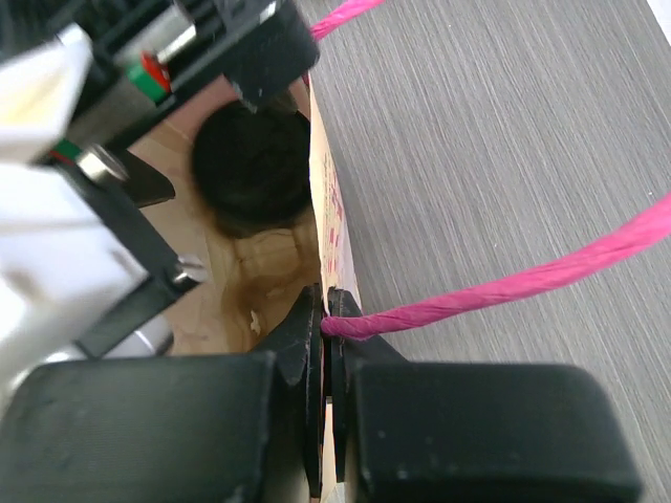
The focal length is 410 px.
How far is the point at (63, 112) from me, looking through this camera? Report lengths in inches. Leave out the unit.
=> 3.1
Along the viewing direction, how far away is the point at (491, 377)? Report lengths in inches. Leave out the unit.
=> 1.3
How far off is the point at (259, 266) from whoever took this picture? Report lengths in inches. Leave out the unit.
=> 13.5
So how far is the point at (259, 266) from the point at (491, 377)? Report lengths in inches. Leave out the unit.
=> 12.6
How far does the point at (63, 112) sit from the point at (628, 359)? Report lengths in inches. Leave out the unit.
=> 17.8
